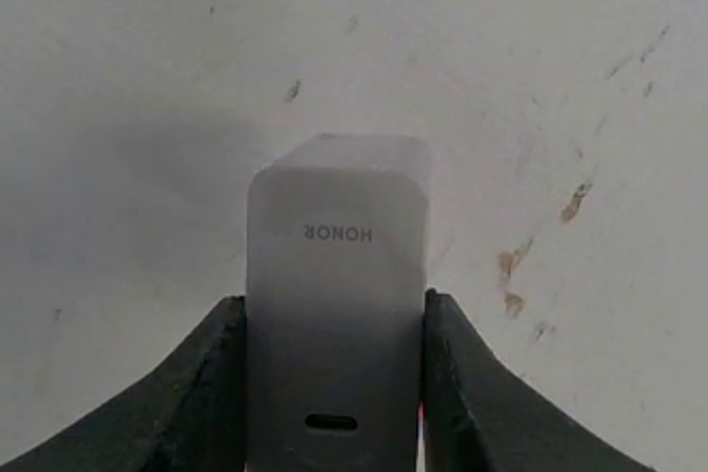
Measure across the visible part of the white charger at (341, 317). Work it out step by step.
Real size ≈ 2.7 cm
Endpoints: (248, 314), (420, 320)
Apparent size = sqrt((420 - 248)^2 + (320 - 314)^2) = 172 px
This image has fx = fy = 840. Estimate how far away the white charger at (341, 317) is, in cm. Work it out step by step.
Depth = focal length * real size / apparent size = 840 * 2.7 / 172 = 13.2 cm
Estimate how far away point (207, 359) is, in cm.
11.1
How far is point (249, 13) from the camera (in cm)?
23.8
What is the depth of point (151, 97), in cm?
22.8
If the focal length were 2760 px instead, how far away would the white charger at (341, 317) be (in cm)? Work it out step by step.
Depth = focal length * real size / apparent size = 2760 * 2.7 / 172 = 43.3 cm
